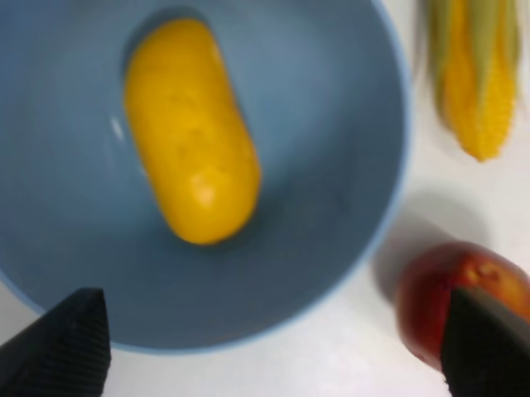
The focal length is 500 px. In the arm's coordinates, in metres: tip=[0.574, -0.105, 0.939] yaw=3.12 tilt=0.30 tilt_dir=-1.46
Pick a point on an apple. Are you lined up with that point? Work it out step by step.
Apple: at (453, 265)
Where the gripper would land: (273, 223)
Gap right in the image ≈ 0.097 m
Gap up in the image ≈ -0.020 m
Image right, in the arm's axes = (cos(yaw), sin(yaw)) = (cos(3.12), sin(3.12)) = (-1.000, 0.022)
Image up, in the arm's axes = (-sin(yaw), cos(yaw)) = (-0.022, -1.000)
Move = gap right · image right + gap up · image up = 0.097 · (-1.000, 0.022) + (-0.020) · (-0.022, -1.000) = (-0.097, 0.022) m
New position = tip + move = (0.574, -0.105) + (-0.097, 0.022) = (0.477, -0.083) m
Distance to move = √((-0.097)² + 0.022²) = 0.099 m
Lined up (within 0.02 m)? 0.099 ≥ 0.02, so no
